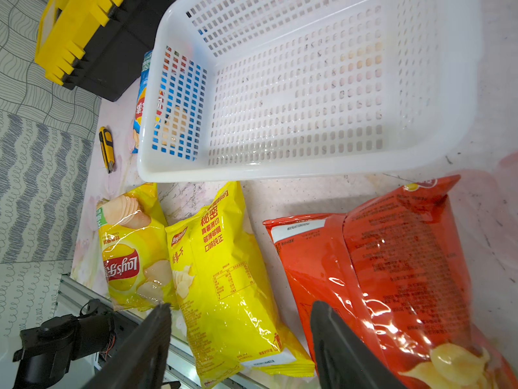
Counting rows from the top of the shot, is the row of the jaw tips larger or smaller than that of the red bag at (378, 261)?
larger

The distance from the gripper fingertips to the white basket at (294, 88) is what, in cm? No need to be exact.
30

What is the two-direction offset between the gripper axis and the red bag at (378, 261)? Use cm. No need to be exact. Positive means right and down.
[10, 3]

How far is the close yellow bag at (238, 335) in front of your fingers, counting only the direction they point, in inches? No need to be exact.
3

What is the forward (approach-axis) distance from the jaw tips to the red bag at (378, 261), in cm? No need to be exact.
6

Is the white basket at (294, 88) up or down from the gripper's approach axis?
up

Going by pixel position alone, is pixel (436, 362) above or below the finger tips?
below

